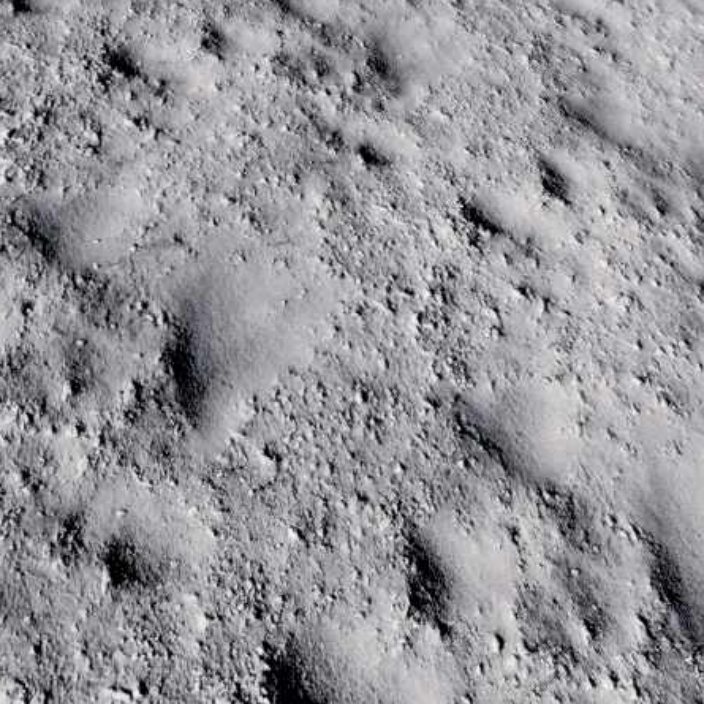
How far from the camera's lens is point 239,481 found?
3827mm

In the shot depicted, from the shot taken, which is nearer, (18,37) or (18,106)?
(18,106)

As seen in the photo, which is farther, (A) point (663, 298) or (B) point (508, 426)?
(A) point (663, 298)

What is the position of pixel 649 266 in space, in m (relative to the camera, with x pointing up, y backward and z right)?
(0.89, -4.92, 3.07)

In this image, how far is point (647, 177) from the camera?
536cm

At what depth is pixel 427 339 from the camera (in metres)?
4.46

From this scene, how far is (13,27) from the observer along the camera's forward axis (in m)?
5.26

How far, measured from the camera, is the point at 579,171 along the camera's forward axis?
17.4 ft

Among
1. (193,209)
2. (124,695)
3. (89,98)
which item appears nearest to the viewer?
(124,695)

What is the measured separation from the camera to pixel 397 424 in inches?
163

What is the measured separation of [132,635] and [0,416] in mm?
1727

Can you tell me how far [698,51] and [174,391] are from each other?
26.2 ft

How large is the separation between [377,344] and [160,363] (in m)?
1.73

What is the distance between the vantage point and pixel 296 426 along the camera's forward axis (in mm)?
4026

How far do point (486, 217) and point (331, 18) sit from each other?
3362mm

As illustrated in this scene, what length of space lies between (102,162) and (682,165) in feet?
20.5

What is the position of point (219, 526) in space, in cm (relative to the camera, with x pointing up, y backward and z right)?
(-117, -370, -89)

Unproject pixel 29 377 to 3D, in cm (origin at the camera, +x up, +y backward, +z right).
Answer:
(-16, -391, -232)

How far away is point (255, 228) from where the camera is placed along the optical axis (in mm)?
4649

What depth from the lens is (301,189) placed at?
16.1ft

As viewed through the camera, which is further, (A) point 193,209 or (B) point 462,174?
(B) point 462,174

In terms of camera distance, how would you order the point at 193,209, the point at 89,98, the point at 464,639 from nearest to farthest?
the point at 464,639 → the point at 193,209 → the point at 89,98

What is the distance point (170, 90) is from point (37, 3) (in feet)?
6.30
